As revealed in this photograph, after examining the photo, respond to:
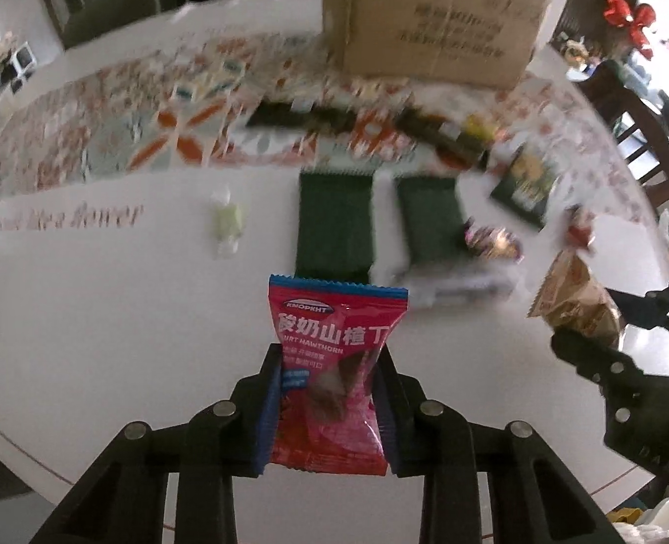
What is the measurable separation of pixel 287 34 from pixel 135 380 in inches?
17.64

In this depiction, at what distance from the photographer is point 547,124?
0.914ft

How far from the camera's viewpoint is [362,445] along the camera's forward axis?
0.328ft

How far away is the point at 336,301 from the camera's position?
0.327ft

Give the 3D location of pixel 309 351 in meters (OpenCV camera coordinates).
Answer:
(-0.009, 0.027, 0.103)

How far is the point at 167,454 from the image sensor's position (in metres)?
0.060

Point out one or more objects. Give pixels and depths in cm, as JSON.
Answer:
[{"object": "white table", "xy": [108, 310], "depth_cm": 17.0}, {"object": "tan packet", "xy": [573, 300], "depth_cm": 11.7}, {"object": "pink yogurt hawthorn packet", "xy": [337, 360], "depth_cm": 10.2}]

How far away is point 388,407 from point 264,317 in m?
0.108

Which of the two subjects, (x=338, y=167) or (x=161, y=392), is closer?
(x=161, y=392)

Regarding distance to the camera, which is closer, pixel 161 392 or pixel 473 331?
pixel 161 392

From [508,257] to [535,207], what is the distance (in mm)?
57

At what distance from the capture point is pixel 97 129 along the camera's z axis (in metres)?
0.251

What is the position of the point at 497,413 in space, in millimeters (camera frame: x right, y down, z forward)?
(101, 87, 154)

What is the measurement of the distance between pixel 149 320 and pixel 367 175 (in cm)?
18.0

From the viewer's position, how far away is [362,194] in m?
0.203

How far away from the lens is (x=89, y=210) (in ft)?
0.667

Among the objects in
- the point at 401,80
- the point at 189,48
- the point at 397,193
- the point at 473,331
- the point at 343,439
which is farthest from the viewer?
the point at 189,48

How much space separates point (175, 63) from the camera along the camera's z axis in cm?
30.5
